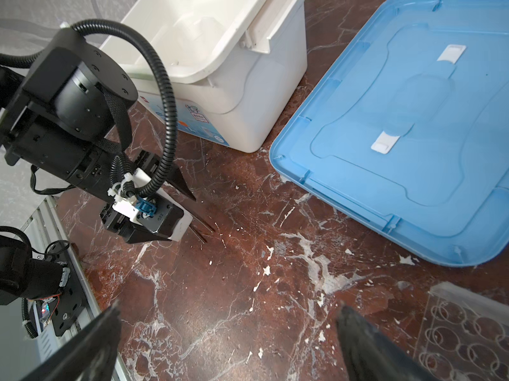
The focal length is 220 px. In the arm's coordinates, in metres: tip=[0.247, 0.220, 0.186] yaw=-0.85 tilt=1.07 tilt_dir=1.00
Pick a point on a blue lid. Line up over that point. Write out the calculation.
Blue lid: pixel (447, 195)
Where the gripper would land: (298, 322)
Error right in the picture ≈ 0.166 m
Error up in the picture ≈ 0.101 m
Picture right, in the arm's axes = (cos(yaw), sin(yaw)) = (cos(-0.85), sin(-0.85)) = (0.660, -0.751)
Picture up, in the arm's axes = (-sin(yaw), cos(yaw)) = (0.751, 0.660)
Move = error right × picture right + error up × picture up = 0.166 × (0.660, -0.751) + 0.101 × (0.751, 0.660) = (0.185, -0.058) m
New position = tip + move = (0.247, 0.220) + (0.185, -0.058) = (0.432, 0.162) m
Length of the move = √(0.185² + (-0.058)²) = 0.194 m
Lined up before moving (within 0.02 m)? 0.194 ≥ 0.02, so no
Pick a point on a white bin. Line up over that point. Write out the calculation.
White bin: pixel (230, 46)
Where the gripper would land: (298, 322)
Error right in the picture ≈ 0.005 m (as if seen from straight overhead; perspective puts the point's pixel left of the landing spot)
Error up in the picture ≈ 0.213 m
Picture right, in the arm's axes = (cos(yaw), sin(yaw)) = (cos(-0.85), sin(-0.85)) = (0.660, -0.751)
Picture up, in the arm's axes = (-sin(yaw), cos(yaw)) = (0.751, 0.660)
Move = error right × picture right + error up × picture up = 0.005 × (0.660, -0.751) + 0.213 × (0.751, 0.660) = (0.163, 0.137) m
New position = tip + move = (0.247, 0.220) + (0.163, 0.137) = (0.410, 0.357) m
Length of the move = √(0.163² + 0.137²) = 0.213 m
Lined up before moving (within 0.02 m)? 0.213 ≥ 0.02, so no
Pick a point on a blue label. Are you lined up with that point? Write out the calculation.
Blue label: pixel (190, 113)
Where the gripper would land: (298, 322)
Error right in the picture ≈ -0.098 m
Error up in the picture ≈ 0.259 m
Picture right, in the arm's axes = (cos(yaw), sin(yaw)) = (cos(-0.85), sin(-0.85)) = (0.660, -0.751)
Picture up, in the arm's axes = (-sin(yaw), cos(yaw)) = (0.751, 0.660)
Move = error right × picture right + error up × picture up = -0.098 × (0.660, -0.751) + 0.259 × (0.751, 0.660) = (0.130, 0.245) m
New position = tip + move = (0.247, 0.220) + (0.130, 0.245) = (0.377, 0.465) m
Length of the move = √(0.130² + 0.245²) = 0.277 m
Lined up (within 0.02 m)? 0.277 ≥ 0.02, so no
